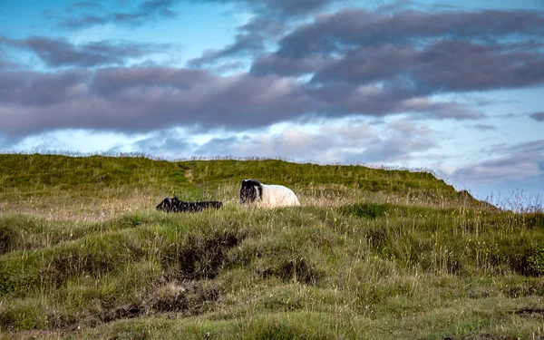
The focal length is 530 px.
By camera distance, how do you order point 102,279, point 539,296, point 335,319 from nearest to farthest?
point 335,319
point 539,296
point 102,279

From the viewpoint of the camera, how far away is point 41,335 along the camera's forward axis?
899cm

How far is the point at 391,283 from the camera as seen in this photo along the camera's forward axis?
36.1 feet

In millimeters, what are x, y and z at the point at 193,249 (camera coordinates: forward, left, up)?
(13062, 1918, -1952)

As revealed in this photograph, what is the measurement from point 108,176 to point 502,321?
2646 centimetres

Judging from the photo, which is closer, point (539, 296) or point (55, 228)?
point (539, 296)

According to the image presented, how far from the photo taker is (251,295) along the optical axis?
10.1m

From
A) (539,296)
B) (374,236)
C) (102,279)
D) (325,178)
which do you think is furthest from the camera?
(325,178)

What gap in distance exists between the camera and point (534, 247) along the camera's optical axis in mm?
13172

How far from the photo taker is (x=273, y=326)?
787 cm

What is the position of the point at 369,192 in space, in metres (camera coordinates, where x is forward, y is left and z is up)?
(27.34, -4.99, -1.16)

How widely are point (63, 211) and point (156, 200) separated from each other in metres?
4.40

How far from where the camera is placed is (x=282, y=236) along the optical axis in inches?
512

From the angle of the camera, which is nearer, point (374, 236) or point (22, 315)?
point (22, 315)

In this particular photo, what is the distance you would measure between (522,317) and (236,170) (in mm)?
24578

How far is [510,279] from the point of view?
1152 centimetres

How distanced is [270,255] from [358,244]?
266 cm

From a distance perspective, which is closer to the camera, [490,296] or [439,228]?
[490,296]

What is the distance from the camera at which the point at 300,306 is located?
929 cm

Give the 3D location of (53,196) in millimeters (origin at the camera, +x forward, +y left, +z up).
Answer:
(27281, 11186, -1343)

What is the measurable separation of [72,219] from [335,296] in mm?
9732

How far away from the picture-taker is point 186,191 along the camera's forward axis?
26781 mm

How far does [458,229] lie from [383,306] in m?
5.60
